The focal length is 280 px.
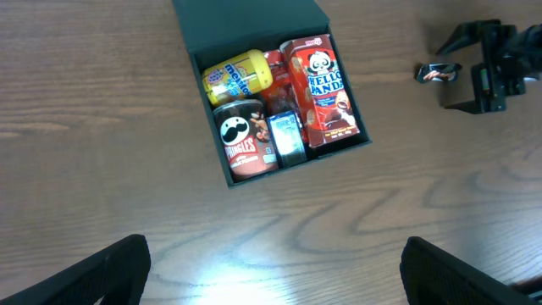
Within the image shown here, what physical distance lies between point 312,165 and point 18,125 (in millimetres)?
423

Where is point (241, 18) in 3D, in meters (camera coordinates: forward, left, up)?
(0.382, 0.044, 0.188)

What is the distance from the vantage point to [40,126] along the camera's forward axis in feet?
1.248

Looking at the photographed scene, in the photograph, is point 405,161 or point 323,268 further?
point 405,161

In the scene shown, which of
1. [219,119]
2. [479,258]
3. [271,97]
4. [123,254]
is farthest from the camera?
[479,258]

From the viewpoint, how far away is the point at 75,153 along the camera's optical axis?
1.255 feet

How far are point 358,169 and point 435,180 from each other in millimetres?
141

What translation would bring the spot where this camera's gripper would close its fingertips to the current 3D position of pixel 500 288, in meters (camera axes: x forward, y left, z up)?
(-0.036, -0.051, 0.004)

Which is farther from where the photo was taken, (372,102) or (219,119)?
(372,102)

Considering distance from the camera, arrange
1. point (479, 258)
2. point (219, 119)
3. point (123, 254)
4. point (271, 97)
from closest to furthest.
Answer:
point (123, 254), point (219, 119), point (271, 97), point (479, 258)

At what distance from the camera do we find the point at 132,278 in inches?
3.41

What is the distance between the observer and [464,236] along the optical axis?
0.458 m

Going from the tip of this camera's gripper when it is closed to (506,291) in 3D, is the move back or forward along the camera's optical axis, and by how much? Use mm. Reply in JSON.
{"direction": "back", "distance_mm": 37}

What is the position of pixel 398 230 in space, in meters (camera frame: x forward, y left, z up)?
(0.441, -0.202, -0.126)

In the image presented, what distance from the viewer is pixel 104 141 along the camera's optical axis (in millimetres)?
391

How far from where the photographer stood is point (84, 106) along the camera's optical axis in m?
0.393

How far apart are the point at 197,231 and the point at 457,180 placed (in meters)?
0.439

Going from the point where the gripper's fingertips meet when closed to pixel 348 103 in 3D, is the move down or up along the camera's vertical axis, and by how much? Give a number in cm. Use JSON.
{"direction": "up", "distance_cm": 9.9}

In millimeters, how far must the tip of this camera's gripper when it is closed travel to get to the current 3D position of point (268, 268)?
334

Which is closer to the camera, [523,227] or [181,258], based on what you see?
[181,258]

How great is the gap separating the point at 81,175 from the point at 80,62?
168 mm

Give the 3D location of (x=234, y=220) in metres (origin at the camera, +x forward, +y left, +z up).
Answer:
(0.403, 0.057, -0.099)

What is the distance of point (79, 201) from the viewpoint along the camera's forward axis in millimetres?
374

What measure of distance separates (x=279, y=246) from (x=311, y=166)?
0.130 m

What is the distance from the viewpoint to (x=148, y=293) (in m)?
0.371

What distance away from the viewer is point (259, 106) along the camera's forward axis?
14.88 inches

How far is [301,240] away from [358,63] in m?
0.309
